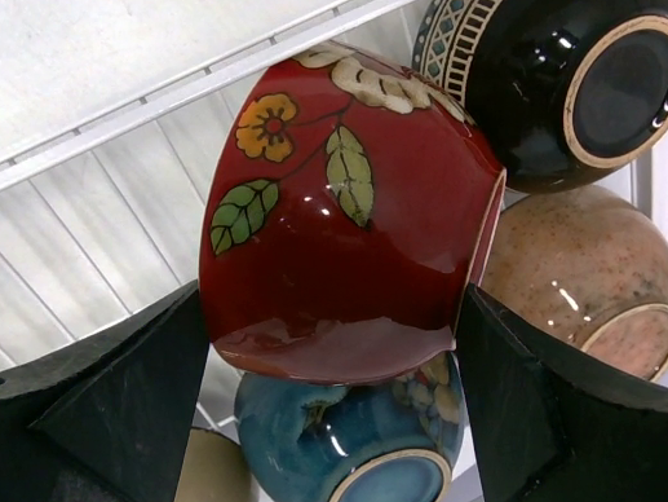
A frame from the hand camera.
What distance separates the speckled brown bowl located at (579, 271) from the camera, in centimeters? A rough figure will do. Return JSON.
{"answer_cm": 23}

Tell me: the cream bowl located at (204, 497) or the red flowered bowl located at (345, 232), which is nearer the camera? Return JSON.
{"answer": "red flowered bowl"}

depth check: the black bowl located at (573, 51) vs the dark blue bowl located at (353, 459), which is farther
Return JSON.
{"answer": "dark blue bowl"}

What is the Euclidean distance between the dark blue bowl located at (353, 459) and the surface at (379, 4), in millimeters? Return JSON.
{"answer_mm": 176}

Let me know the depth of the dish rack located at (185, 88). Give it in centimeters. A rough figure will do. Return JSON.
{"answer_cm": 14}

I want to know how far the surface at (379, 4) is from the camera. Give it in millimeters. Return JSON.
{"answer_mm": 138}

